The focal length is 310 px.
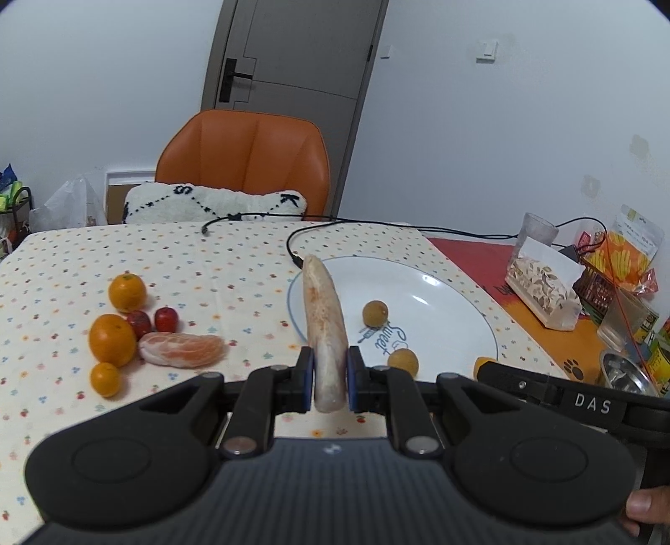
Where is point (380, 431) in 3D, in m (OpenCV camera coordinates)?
(0.036, 0.111, 0.208)

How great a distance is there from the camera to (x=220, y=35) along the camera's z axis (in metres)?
1.081

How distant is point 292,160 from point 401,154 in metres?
0.750

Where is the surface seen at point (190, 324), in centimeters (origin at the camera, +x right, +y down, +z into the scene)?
(-12.8, 4.0, 26.1)

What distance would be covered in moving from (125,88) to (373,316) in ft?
5.240

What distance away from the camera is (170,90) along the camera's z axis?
1.158 metres

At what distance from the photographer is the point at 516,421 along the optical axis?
61 mm

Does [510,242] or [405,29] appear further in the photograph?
[405,29]

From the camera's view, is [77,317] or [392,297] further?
[392,297]

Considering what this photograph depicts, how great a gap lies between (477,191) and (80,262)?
110.8 cm

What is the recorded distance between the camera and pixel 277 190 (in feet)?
2.624

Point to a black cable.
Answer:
(298, 261)

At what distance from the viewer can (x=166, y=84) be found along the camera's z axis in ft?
3.715

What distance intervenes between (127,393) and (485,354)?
0.302 m

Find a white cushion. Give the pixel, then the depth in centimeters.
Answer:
(214, 206), 69.7 centimeters

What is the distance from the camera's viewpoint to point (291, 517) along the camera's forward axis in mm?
40

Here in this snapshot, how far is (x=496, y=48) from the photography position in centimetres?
76.3

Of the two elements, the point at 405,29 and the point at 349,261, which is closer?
the point at 349,261

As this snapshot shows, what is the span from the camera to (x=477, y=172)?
0.968m

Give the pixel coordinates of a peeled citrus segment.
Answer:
[325,331]
